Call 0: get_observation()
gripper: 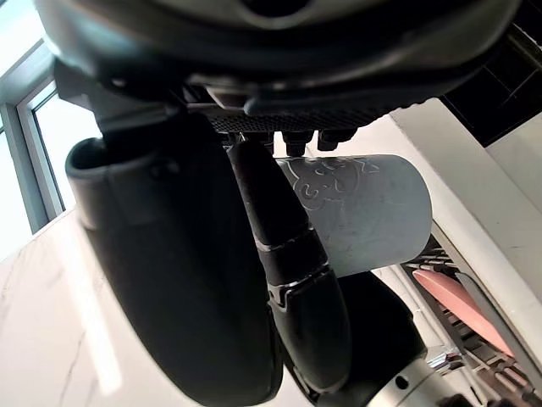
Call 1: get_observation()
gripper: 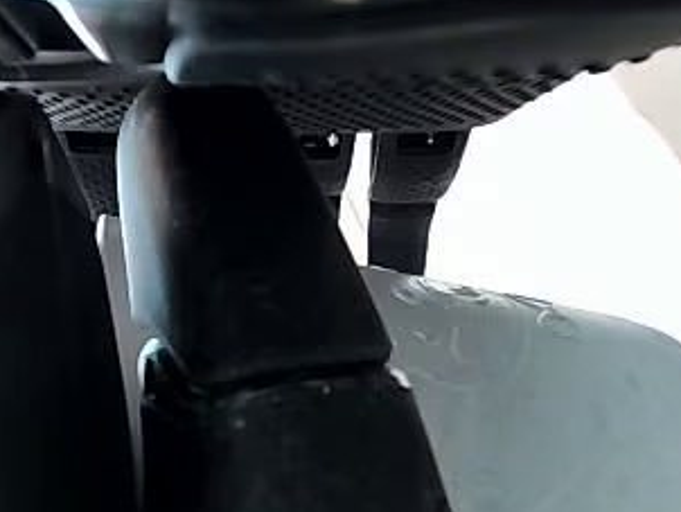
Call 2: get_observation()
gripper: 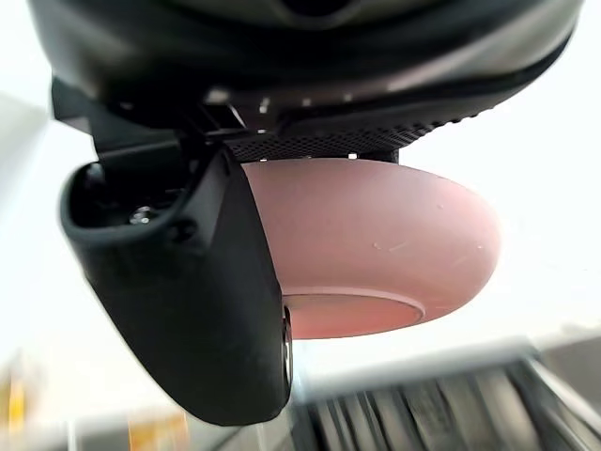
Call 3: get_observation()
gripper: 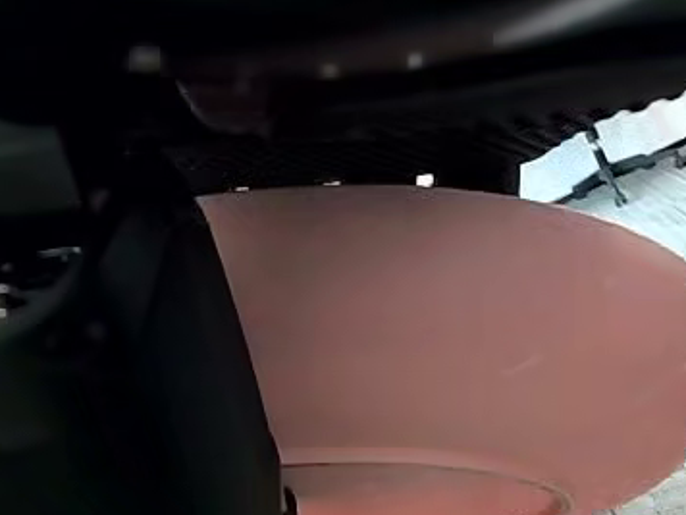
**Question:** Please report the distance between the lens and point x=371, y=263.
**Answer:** 0.084 meters.

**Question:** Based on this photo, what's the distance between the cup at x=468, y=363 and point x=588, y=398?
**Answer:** 0.025 meters.

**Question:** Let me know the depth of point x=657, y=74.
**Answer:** 0.051 meters.

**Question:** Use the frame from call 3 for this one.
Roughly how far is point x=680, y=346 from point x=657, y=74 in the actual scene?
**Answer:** 0.064 meters.

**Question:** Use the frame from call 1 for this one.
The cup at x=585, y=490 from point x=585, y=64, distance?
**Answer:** 0.059 meters.

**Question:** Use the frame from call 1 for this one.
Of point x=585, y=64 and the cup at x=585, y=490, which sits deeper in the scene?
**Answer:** The cup at x=585, y=490.

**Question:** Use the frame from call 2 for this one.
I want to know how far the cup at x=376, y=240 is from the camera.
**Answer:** 0.085 meters.

